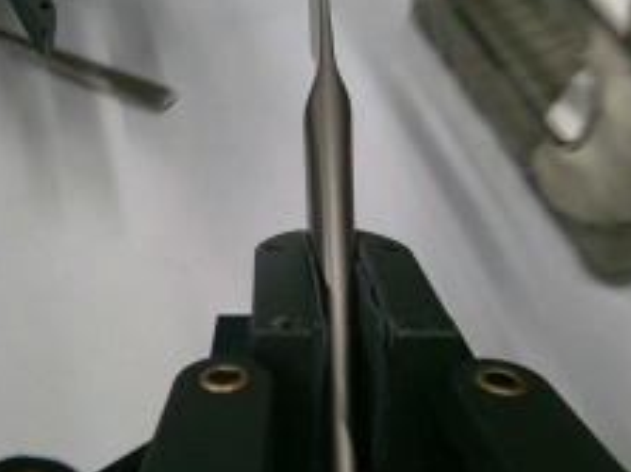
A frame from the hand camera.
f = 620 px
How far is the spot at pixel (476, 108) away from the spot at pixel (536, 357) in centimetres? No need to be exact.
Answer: Around 10 cm.
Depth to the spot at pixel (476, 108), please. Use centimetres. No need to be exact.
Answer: Around 25 cm.
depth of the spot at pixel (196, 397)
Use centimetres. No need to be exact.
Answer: Around 7 cm.
